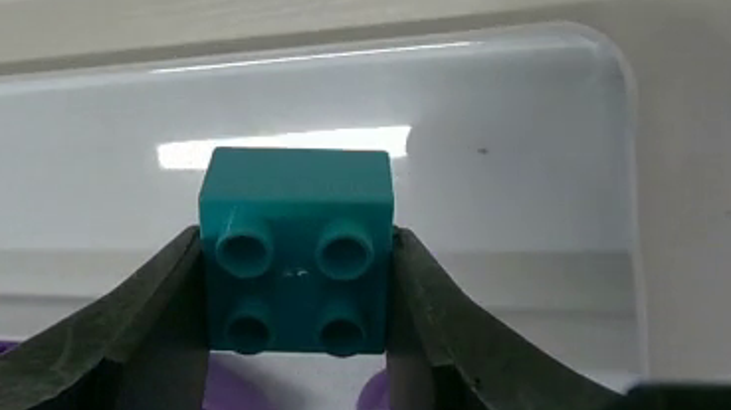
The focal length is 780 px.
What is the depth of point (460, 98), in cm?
21.4
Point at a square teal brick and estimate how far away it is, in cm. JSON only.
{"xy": [296, 220], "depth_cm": 12.8}
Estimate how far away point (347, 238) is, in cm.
12.5
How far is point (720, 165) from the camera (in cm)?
19.5
